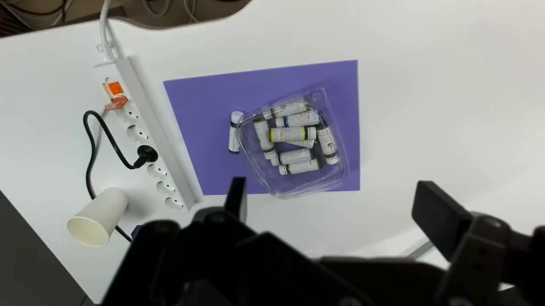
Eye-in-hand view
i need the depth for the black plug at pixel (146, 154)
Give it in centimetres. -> 59.3 centimetres
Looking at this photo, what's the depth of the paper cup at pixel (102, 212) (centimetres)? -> 65.1 centimetres
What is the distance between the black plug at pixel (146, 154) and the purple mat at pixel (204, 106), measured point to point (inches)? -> 5.9 inches
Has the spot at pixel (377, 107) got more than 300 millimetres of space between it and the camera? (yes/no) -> yes
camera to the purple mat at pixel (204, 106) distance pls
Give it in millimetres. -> 563 millimetres
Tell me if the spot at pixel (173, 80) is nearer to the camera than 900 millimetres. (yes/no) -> yes
